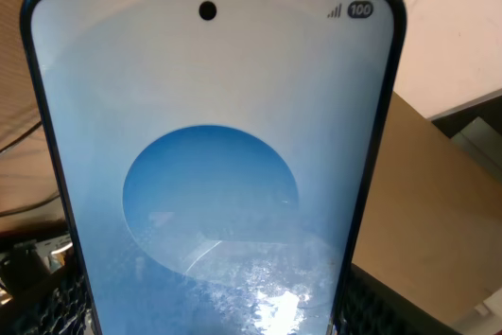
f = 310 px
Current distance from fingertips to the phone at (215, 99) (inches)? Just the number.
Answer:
2.2
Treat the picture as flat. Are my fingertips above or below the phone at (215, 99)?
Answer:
below
